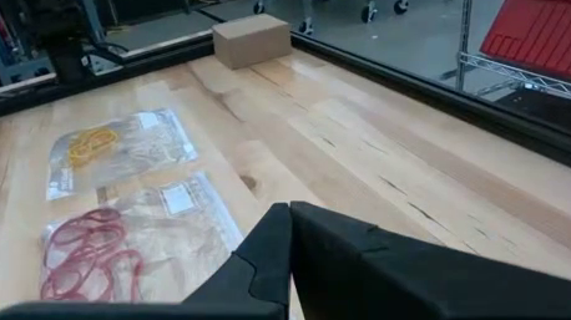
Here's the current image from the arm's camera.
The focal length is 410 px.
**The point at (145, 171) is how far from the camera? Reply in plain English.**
The point at (145, 171) lies at roughly 15.9 inches from the camera.

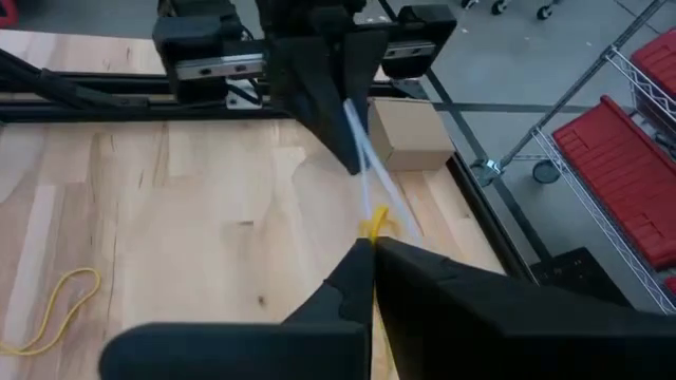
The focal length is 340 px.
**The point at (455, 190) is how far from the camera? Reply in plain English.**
The point at (455, 190) lies at roughly 20.7 inches from the camera.

